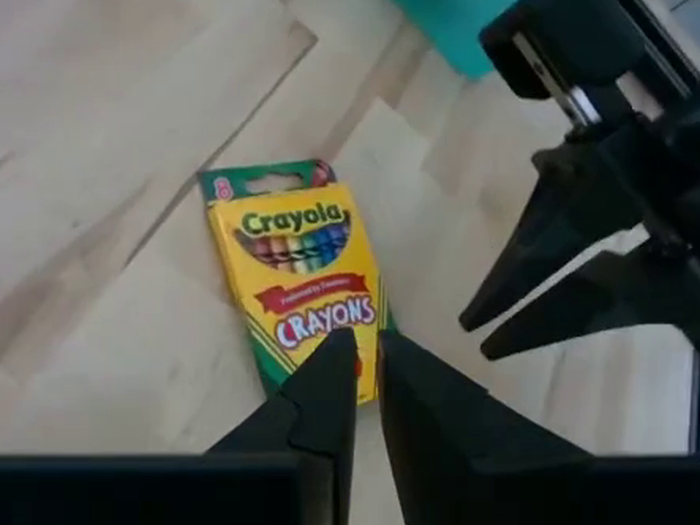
Distance (the surface at <582, 271>, the surface at <174, 119>):
17.8 cm.
the surface at <620, 446> camera depth:
32.2 cm.
the surface at <602, 427> camera range:
31.8 cm.
point-to-point distance the surface at <602, 427>–the surface at <620, 446>:
1.8 cm.
nearest to cam (the surface at <696, 277>|the surface at <582, 271>):
The surface at <696, 277>.
camera range to the surface at <310, 86>:
26.2 cm.
